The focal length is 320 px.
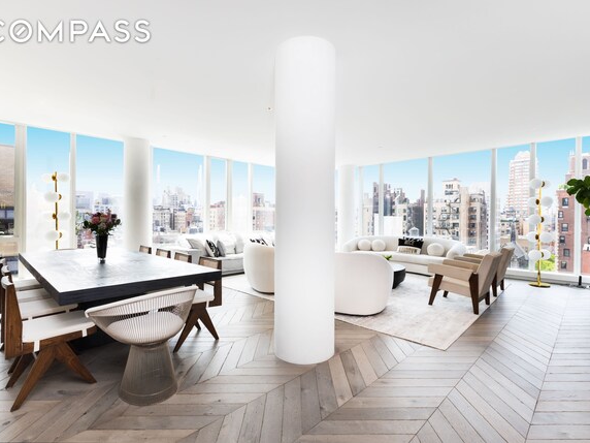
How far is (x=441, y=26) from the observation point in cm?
237

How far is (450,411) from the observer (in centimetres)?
201

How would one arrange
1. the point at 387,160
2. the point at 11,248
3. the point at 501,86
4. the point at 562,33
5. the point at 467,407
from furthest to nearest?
1. the point at 387,160
2. the point at 11,248
3. the point at 501,86
4. the point at 562,33
5. the point at 467,407

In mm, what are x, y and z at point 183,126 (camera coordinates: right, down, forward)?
(-1766, -1496, 5076)

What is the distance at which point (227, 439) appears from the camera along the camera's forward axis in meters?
1.74

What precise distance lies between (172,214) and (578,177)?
26.2ft

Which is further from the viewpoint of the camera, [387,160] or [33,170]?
[387,160]

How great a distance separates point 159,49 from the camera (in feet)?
8.93

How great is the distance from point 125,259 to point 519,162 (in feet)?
23.7

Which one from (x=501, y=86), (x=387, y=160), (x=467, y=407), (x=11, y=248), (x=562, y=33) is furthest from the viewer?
(x=387, y=160)

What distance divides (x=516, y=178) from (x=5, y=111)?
8.75 m

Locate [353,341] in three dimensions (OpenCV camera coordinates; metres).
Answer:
(0.56, 1.16, 3.13)

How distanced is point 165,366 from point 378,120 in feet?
13.5

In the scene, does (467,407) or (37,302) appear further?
(37,302)

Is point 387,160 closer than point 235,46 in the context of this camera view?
No

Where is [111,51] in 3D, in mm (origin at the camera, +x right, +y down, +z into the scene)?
(-1562, -1451, 2743)

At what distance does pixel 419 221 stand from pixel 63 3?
24.9 feet

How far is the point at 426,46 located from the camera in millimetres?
2660

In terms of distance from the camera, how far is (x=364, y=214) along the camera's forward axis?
360 inches

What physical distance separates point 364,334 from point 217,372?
157 cm

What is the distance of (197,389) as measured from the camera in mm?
2222

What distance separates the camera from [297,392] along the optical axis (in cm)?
221

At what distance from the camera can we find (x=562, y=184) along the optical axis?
19.2 feet
